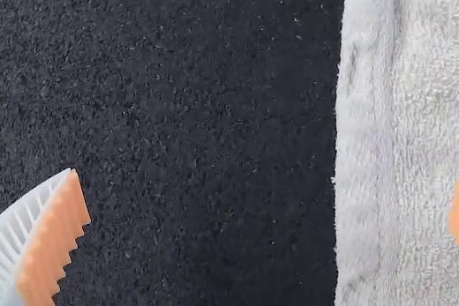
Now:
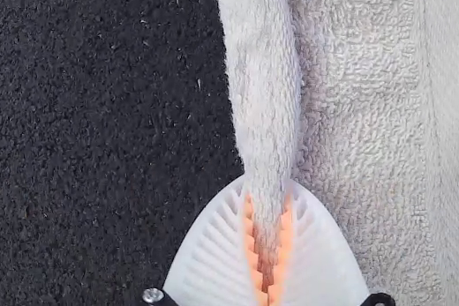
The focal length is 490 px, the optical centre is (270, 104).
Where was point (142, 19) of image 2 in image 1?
[295, 19]
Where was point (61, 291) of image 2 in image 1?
[218, 226]
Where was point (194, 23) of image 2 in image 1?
[336, 24]
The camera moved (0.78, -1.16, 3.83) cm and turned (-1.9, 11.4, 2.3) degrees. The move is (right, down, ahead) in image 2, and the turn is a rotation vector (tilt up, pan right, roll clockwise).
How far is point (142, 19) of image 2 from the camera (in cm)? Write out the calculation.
Same point in image 1: (295, 19)
Lens distortion: too large to triangulate
Depth by eye: about 11.8 cm
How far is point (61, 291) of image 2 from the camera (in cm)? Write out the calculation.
Same point in image 1: (218, 226)
Lens distortion: too large to triangulate
Depth by eye: about 9.7 cm
